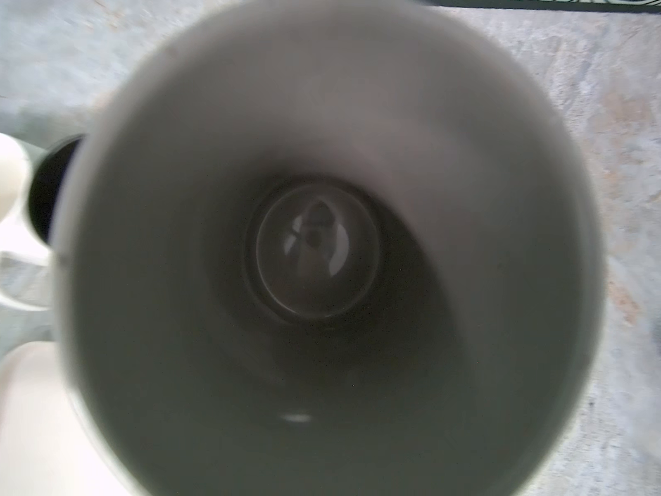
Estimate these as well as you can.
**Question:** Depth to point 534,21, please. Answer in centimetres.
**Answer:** 32.2 centimetres

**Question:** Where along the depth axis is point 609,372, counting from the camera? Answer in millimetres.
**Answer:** 257 millimetres

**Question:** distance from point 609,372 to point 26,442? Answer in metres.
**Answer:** 0.517 metres

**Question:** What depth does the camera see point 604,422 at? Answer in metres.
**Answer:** 0.249 metres

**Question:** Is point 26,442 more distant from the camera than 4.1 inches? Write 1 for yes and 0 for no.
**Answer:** 1

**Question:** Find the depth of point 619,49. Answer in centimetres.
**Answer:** 31.6 centimetres

